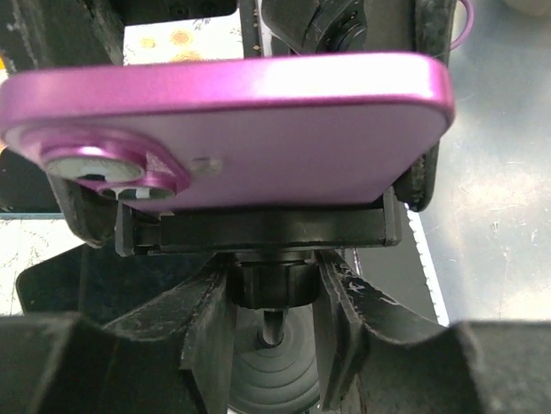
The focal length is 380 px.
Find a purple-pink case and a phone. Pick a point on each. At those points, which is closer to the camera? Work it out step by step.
Purple-pink case: pixel (300, 131), depth ≈ 5.7 cm
Phone: pixel (20, 199), depth ≈ 32.5 cm
Depths: 5.7 < 32.5
Closer to the camera: purple-pink case
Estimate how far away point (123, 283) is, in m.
0.305
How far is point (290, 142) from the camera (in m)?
0.061
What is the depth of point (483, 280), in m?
0.339
